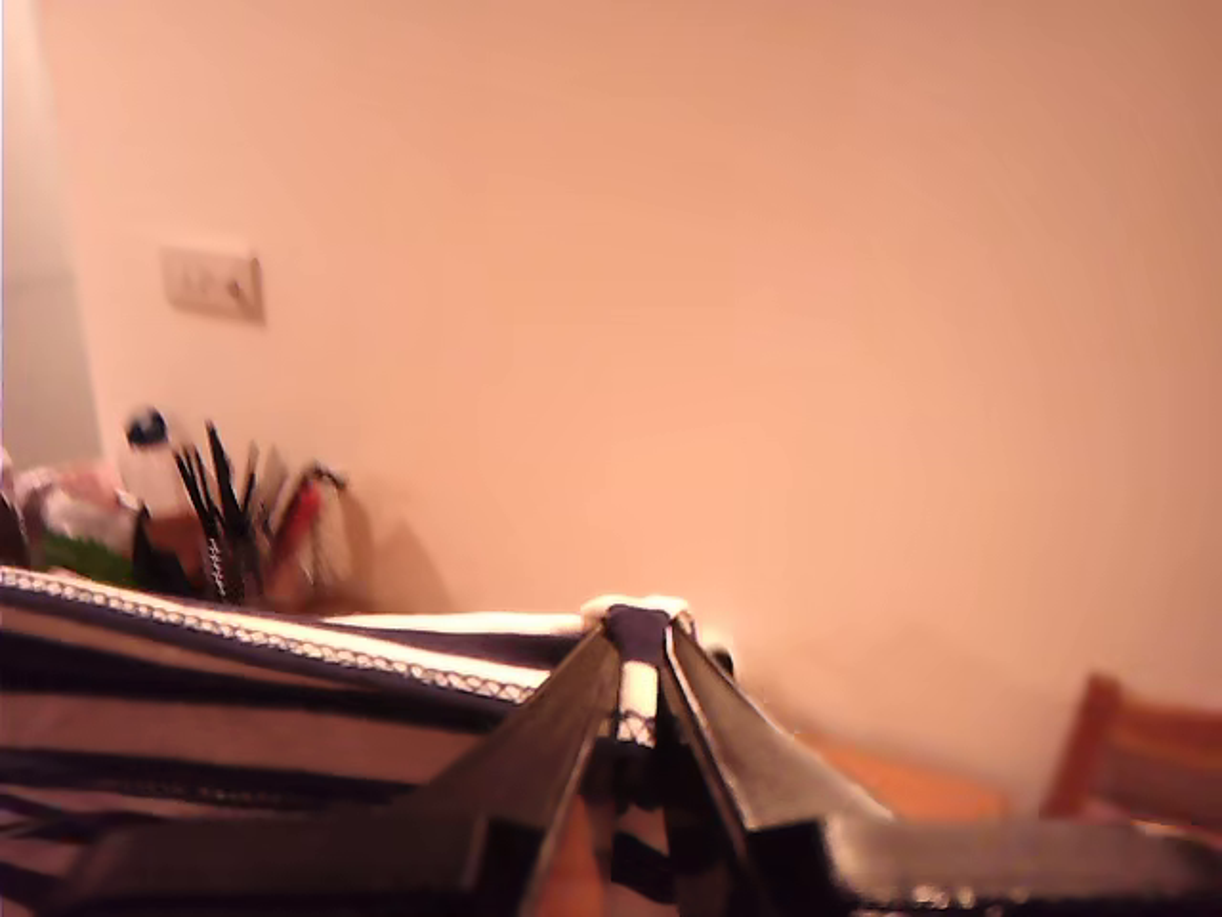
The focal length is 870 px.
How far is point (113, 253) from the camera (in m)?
1.173
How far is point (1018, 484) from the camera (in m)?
0.847
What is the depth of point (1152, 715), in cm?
86.3
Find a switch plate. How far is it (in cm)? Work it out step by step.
Position in the image: (212, 281)
Opposite edges: (209, 316), (216, 251)
Apparent size = sqrt((216 - 209)^2 + (316 - 251)^2) = 65 px
Physical size: about 8.6 cm
Depth = focal length * physical size / apparent size = 870 * 8.6 / 65 = 115.1 cm
